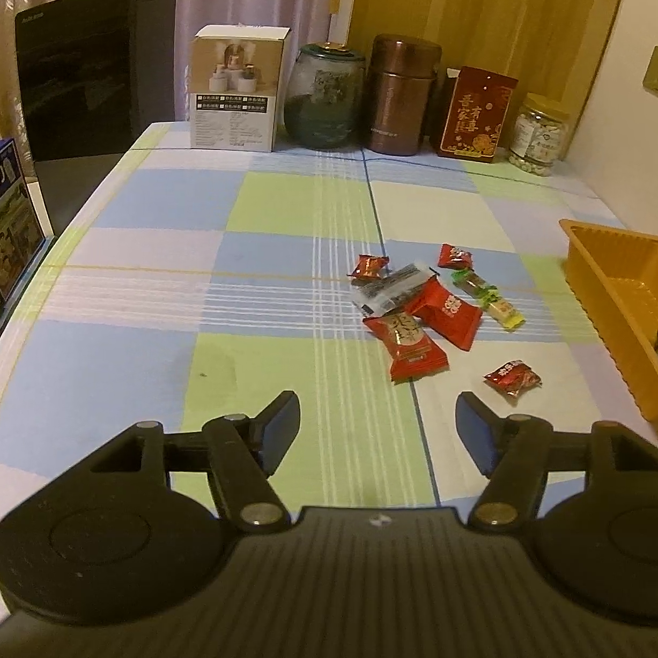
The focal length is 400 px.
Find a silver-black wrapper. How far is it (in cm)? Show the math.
Location: (392, 293)
Edge pixels: (354, 304), (430, 278)
Span in the image = √((430 − 354)² + (304 − 278)²) = 80 px
Actual span ≈ 7.5 cm
Distance from the camera = focal length × actual span ÷ span in the image = 400 × 7.5 ÷ 80 = 37.5 cm
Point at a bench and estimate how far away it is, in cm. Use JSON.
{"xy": [282, 220], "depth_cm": 44.6}
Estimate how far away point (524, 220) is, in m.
0.544
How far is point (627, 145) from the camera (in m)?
0.594
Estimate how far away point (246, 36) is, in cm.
43.8
